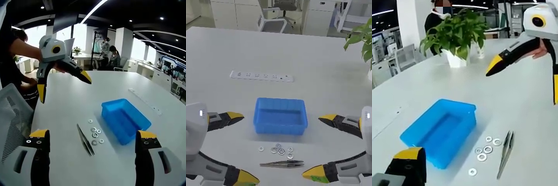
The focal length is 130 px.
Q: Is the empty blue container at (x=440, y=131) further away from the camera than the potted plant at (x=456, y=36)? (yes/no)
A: No.
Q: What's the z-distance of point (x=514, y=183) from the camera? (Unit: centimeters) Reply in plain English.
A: The z-distance from the camera to point (x=514, y=183) is 16.9 cm.
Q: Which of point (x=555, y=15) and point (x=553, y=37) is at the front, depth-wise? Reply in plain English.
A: Between point (x=555, y=15) and point (x=553, y=37), the lens is nearest to point (x=555, y=15).
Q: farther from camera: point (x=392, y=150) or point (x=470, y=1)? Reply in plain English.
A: Of the two, point (x=392, y=150) and point (x=470, y=1), the farther is point (x=470, y=1).
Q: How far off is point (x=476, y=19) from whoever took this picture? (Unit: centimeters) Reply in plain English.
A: Looking through the camera, point (x=476, y=19) is about 62.0 cm away.
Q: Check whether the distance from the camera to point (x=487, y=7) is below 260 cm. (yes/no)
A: No.
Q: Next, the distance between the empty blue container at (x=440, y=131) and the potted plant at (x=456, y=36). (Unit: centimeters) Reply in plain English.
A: The 3D distance between the empty blue container at (x=440, y=131) and the potted plant at (x=456, y=36) comes to 47.6 cm.
